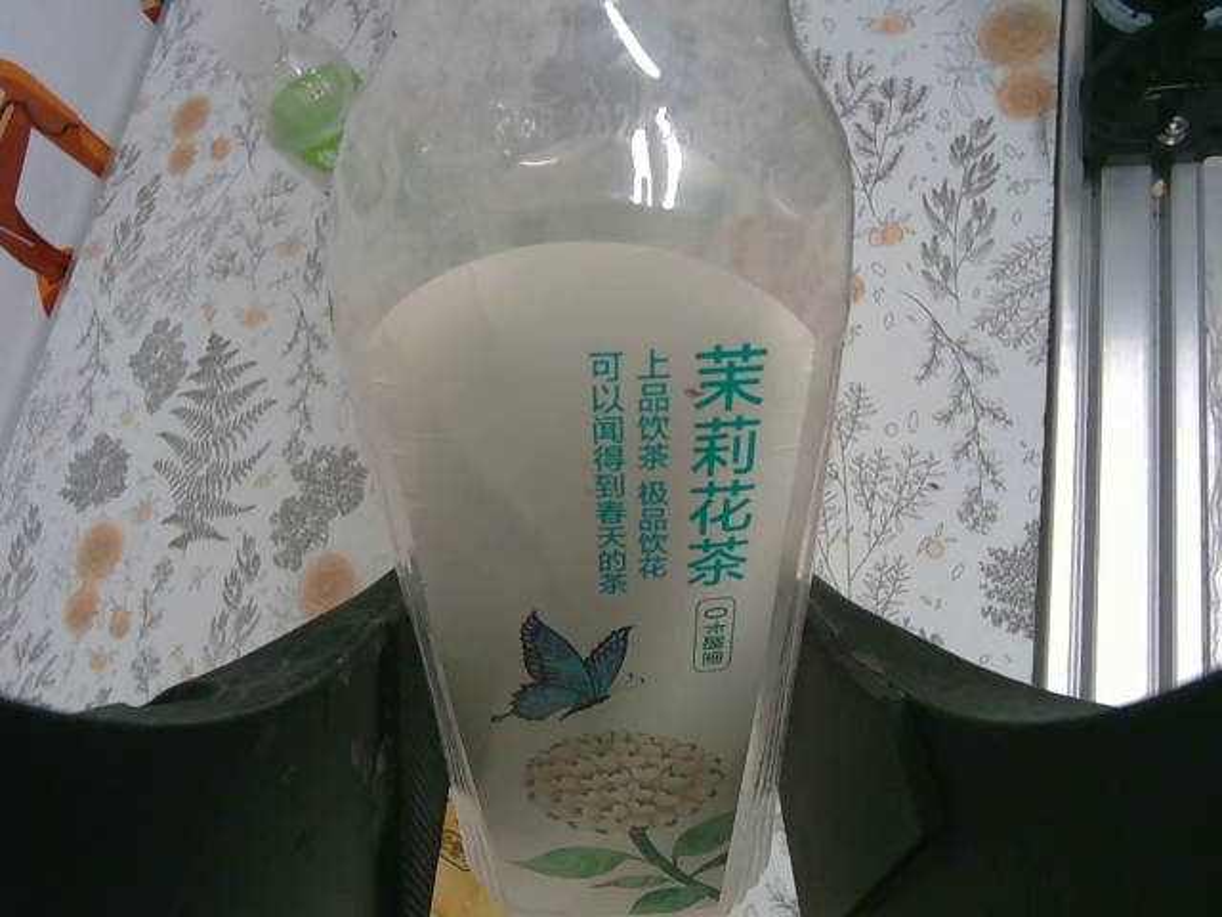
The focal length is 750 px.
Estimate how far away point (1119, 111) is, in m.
0.373
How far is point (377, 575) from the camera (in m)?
0.443
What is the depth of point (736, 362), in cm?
8.0
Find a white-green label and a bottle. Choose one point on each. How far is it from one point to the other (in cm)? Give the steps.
White-green label: at (592, 402), depth ≈ 8.2 cm
Bottle: at (298, 81), depth ≈ 39.0 cm
Difference in the image plane ≈ 25.0 cm
Depth difference = 39.0 − 8.2 = 30.8 cm
Straight-line distance = √(difference in the image plane² + depth difference²) = √(25.0² + 30.8²) = 39.7 cm
